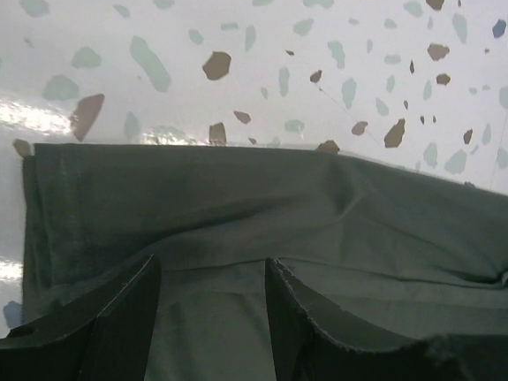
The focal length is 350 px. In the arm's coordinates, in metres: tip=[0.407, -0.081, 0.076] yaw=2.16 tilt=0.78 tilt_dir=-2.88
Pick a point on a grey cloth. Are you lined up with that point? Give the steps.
Grey cloth: pixel (405, 247)
Where the gripper would land if it went straight down: (186, 238)
Offset right in the image ≈ 0.174 m
Offset up in the image ≈ -0.020 m
Image right, in the arm's axes = (cos(yaw), sin(yaw)) = (cos(2.16), sin(2.16)) = (-0.556, 0.831)
Image up, in the arm's axes = (-sin(yaw), cos(yaw)) = (-0.831, -0.556)
Move = offset right · image right + offset up · image up = 0.174 · (-0.556, 0.831) + (-0.020) · (-0.831, -0.556) = (-0.080, 0.156) m
Target = tip + move = (0.407, -0.081) + (-0.080, 0.156) = (0.327, 0.075) m
Distance to move = √((-0.080)² + 0.156²) = 0.175 m
Lined up (within 0.02 m)? 0.175 ≥ 0.02, so no
